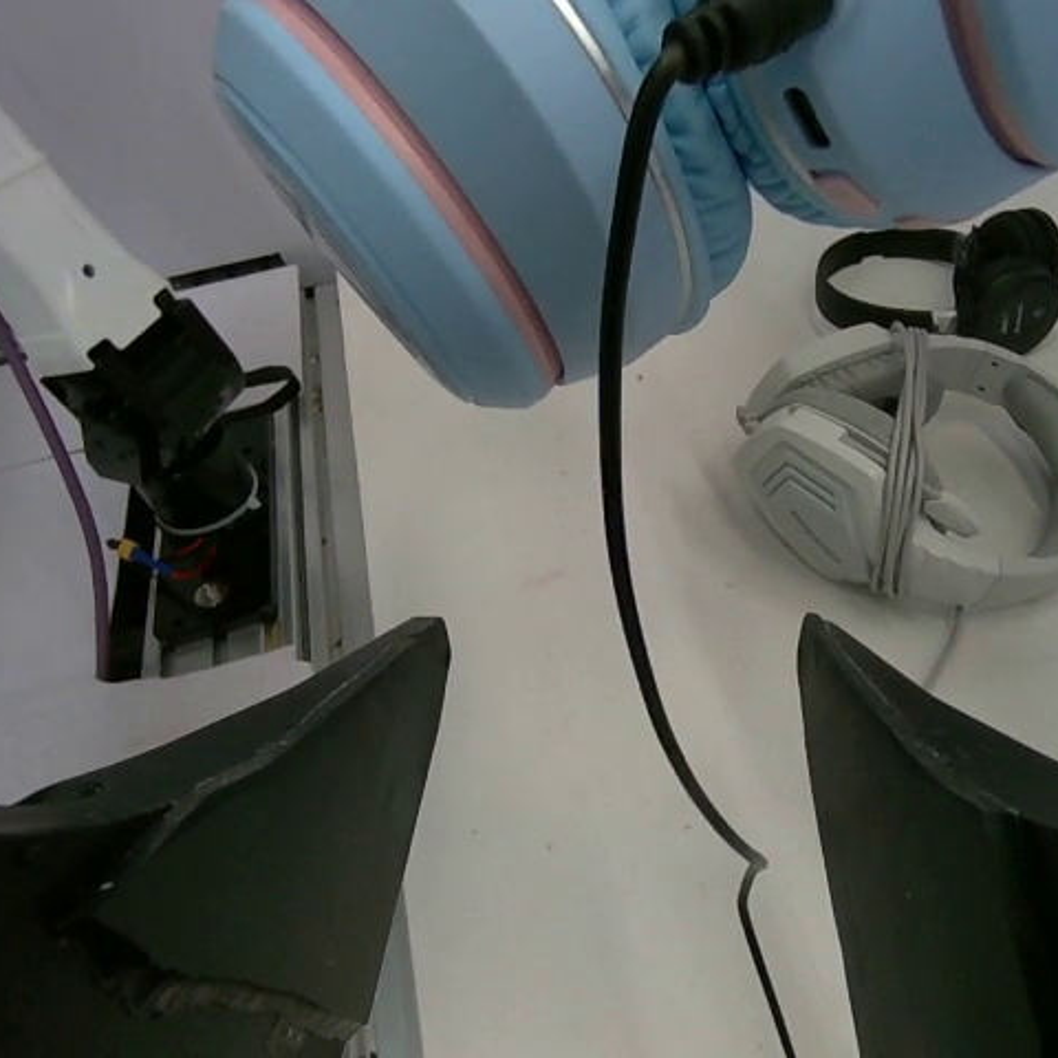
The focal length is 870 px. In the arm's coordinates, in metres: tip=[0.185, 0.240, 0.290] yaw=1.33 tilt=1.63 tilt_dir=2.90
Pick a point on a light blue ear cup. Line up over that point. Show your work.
Light blue ear cup: at (448, 186)
Spot straight below the gripper: (681, 1038)
Error right in the picture ≈ -0.015 m
Error up in the picture ≈ 0.014 m
Picture right, in the arm's axes = (cos(yaw), sin(yaw)) = (cos(1.33), sin(1.33)) = (0.238, 0.971)
Picture up, in the arm's axes = (-sin(yaw), cos(yaw)) = (-0.971, 0.238)
Move = error right * picture right + error up * picture up = -0.015 * (0.238, 0.971) + 0.014 * (-0.971, 0.238) = (-0.017, -0.011) m
New position = tip + move = (0.185, 0.240) + (-0.017, -0.011) = (0.168, 0.229) m
Length of the move = sqrt((-0.017)^2 + (-0.011)^2) = 0.02025 m
Lined up already (within 0.02 m)? 0.02025 >= 0.02, so no
